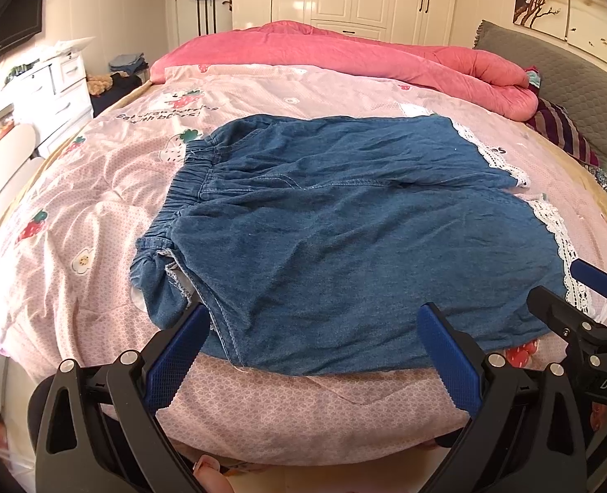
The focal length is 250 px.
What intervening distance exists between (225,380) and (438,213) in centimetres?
24.9

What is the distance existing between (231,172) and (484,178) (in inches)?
12.92

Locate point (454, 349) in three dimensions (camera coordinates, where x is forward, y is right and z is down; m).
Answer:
(0.071, 0.052, 0.036)

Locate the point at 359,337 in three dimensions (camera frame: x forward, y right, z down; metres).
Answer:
(0.161, 0.038, 0.062)

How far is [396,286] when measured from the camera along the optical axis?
0.608 ft

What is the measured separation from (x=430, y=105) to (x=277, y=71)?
42.1cm

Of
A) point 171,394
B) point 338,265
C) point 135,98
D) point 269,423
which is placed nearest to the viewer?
point 171,394

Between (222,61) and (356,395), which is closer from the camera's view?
(356,395)

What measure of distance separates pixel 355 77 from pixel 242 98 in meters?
0.33

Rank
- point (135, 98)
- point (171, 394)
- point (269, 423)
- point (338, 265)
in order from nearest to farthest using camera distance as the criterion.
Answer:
point (171, 394) → point (269, 423) → point (338, 265) → point (135, 98)

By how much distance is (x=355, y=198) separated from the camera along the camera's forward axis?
23.8cm

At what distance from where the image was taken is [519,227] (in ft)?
0.76

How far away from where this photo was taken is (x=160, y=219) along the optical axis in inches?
7.67

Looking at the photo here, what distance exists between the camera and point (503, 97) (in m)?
0.67

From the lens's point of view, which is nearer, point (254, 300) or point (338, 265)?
point (254, 300)

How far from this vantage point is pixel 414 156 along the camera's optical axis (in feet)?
1.01

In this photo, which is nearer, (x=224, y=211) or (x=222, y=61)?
(x=224, y=211)

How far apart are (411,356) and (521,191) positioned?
1.180 ft

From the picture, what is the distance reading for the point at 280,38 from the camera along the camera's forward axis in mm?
630

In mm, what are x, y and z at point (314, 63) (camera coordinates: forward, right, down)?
(613, 28, -545)

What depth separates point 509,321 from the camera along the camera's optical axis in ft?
0.52

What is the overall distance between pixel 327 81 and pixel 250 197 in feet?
1.65

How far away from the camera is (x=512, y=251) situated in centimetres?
20.8
